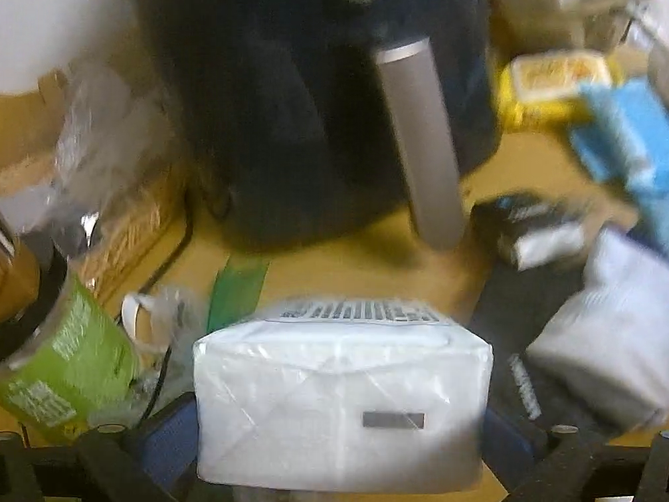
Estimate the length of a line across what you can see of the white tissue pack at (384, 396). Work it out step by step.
True span ~ 7.9 cm
Endpoints: (196, 396), (487, 396)
Span in the image = 487 - 196 = 291 px
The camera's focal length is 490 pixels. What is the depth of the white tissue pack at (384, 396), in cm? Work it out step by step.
Distance = focal length * true span / span in the image = 490 * 7.9 / 291 = 13.3 cm
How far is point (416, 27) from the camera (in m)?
0.256
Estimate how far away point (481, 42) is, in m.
0.307
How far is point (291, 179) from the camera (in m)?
0.306
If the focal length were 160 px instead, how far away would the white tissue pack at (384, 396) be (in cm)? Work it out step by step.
Distance = focal length * true span / span in the image = 160 * 7.9 / 291 = 4.3 cm
